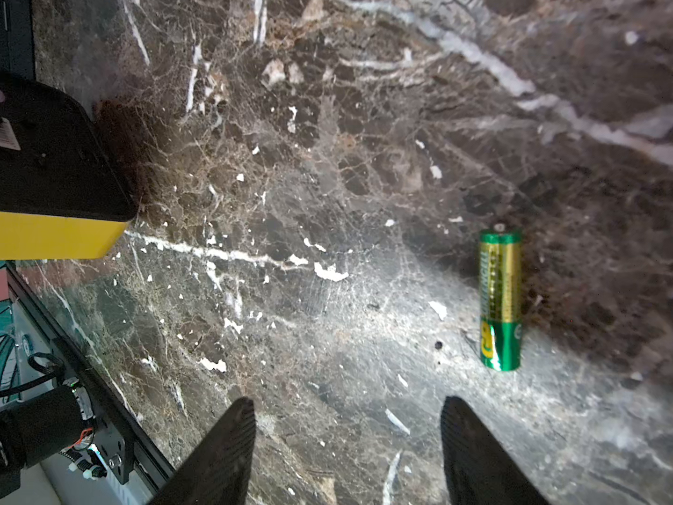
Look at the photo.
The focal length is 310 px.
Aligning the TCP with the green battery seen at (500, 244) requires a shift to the right.
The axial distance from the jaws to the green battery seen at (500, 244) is 3.3 centimeters.
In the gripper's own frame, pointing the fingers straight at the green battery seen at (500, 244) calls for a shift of 5.3 centimeters right and 3.6 centimeters up.
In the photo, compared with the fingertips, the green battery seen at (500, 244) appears higher.
